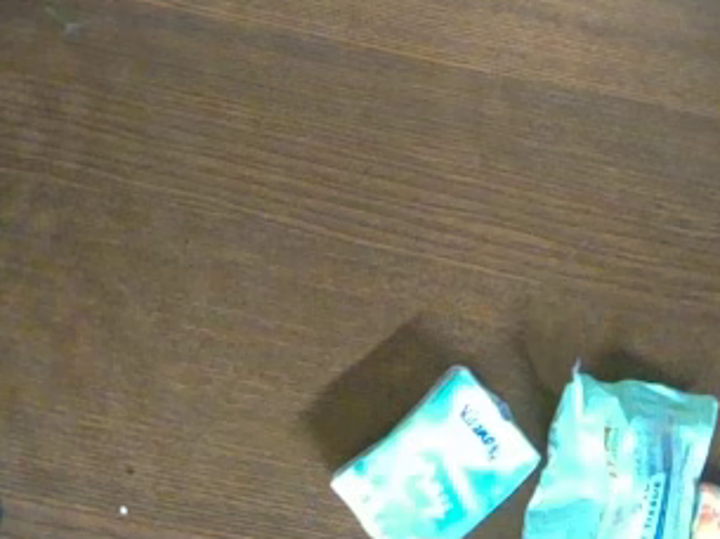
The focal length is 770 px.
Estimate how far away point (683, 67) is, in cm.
40.9
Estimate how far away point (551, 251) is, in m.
0.377
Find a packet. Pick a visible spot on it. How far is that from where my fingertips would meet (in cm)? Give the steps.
Where the fingertips would meet: at (370, 474), depth ≈ 9.5 cm
Packet: at (437, 473), depth ≈ 31.6 cm
Forward = object depth - fingertip depth = 31.6 - 9.5 = 22.1 cm
Right of the fingertips ≈ 2.5 cm
Down from the fingertips ≈ 7.8 cm
Total distance = √(forward² + right² + down²) = √(22.1² + 2.5² + 7.8²) = 23.6 cm
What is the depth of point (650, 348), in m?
0.365
